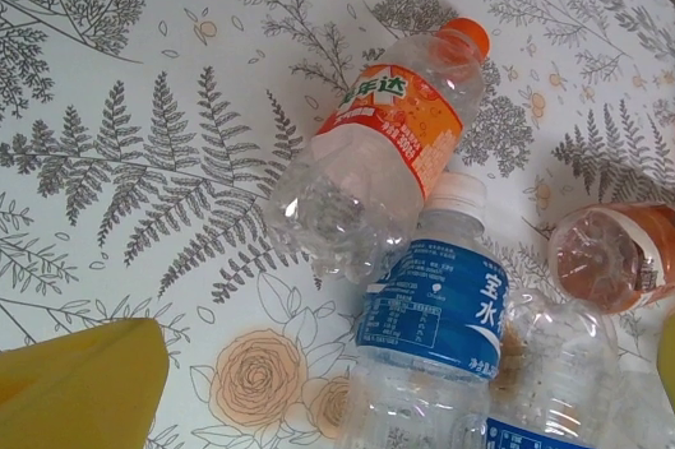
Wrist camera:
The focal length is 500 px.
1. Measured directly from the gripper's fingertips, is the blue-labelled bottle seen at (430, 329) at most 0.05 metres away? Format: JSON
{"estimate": false}
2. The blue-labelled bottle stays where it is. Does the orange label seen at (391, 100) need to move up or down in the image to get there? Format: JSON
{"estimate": "down"}
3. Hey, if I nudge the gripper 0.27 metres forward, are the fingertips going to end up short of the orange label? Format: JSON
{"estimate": false}
